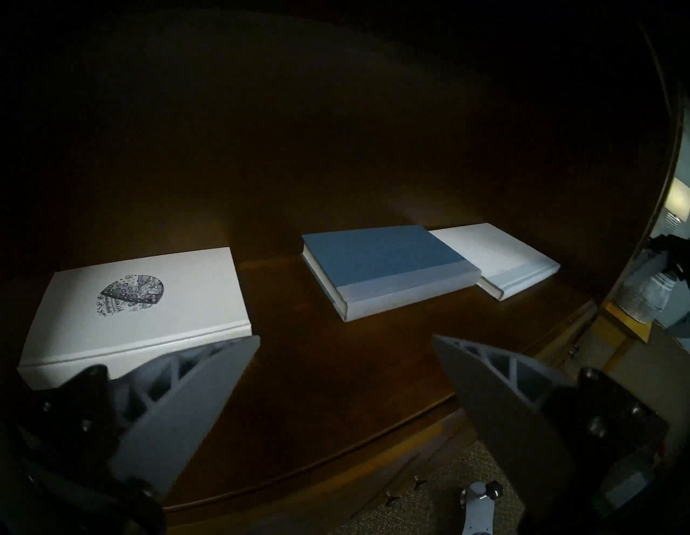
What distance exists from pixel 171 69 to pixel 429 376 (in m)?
0.413

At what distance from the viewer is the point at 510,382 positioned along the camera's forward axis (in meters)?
0.065

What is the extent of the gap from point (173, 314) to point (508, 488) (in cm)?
118.3

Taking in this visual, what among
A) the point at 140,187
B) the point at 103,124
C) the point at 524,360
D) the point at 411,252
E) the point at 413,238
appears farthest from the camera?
the point at 413,238

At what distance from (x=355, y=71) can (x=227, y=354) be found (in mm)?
354

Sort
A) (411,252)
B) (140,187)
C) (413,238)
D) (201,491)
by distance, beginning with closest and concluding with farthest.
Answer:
(201,491)
(140,187)
(411,252)
(413,238)

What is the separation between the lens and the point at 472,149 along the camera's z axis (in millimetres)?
466

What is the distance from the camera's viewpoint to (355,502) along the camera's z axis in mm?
313

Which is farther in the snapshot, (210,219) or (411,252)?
(411,252)

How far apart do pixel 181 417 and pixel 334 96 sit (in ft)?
1.168

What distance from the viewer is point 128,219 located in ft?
0.910

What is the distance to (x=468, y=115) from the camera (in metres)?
0.416

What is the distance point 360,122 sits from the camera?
0.344 m

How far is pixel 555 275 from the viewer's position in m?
0.489

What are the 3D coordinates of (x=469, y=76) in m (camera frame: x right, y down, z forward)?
(0.202, -0.309, 0.373)

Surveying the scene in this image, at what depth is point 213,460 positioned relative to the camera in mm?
173

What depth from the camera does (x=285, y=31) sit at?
24.4cm

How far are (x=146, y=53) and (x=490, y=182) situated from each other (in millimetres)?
624

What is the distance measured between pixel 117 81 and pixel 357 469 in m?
0.421

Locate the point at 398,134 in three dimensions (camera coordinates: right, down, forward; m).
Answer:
(0.082, -0.202, 0.381)

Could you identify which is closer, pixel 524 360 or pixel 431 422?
pixel 524 360

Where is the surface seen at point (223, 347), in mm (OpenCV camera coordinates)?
(-43, 28, 90)

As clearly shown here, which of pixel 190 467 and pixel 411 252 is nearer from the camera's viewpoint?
pixel 190 467
